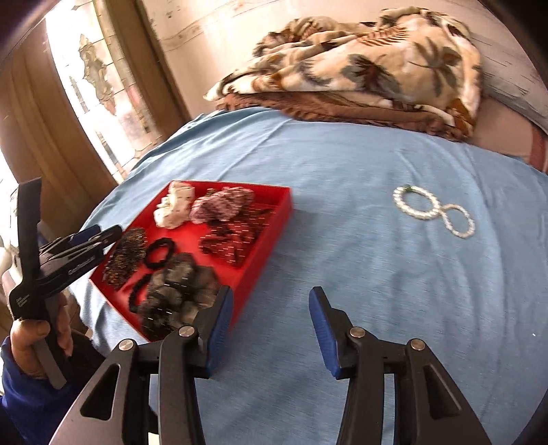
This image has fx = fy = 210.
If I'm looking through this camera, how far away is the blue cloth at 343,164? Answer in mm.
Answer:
330 millimeters
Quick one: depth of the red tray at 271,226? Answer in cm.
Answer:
22.7 centimeters
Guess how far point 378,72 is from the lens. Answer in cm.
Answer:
31.7 centimeters
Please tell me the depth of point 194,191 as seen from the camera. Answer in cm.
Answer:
30.9 centimeters
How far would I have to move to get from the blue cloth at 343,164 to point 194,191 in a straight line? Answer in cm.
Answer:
25.0 centimeters
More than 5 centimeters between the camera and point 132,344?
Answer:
yes
